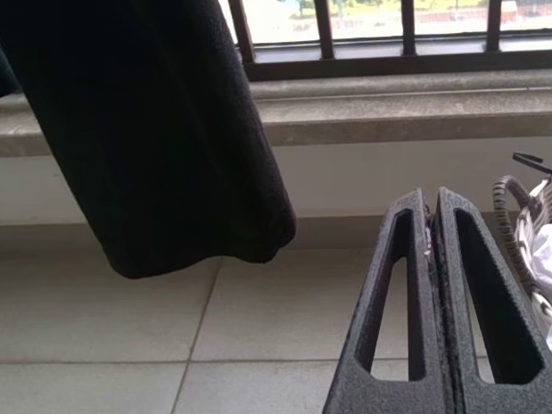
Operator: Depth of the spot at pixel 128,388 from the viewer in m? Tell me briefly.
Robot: I'd estimate 0.925 meters.
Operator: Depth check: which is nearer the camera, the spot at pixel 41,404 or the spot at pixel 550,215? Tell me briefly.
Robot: It looks like the spot at pixel 550,215 is nearer.
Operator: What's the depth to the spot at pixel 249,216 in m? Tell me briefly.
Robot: Roughly 0.311 meters.
